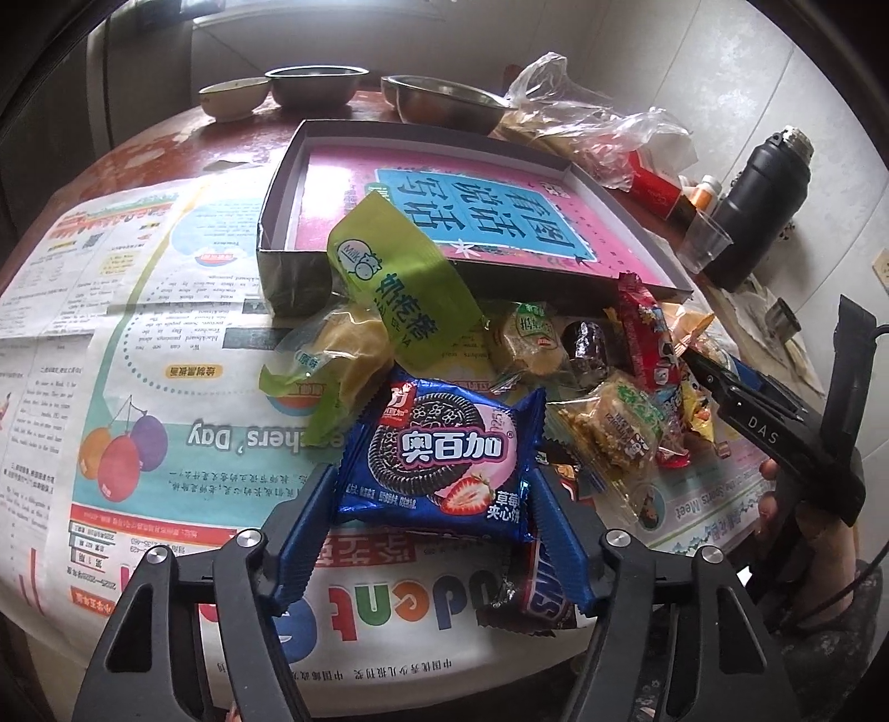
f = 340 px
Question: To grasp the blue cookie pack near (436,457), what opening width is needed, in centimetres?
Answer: About 6.2 cm across.

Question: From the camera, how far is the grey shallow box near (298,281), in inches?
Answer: Maybe 5.4 in.

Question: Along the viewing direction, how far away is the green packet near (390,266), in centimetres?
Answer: It's 13.3 cm away.

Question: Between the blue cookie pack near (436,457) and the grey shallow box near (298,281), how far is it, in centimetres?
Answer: ~9.6 cm

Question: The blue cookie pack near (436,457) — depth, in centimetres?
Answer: Roughly 10.7 cm from the viewpoint.

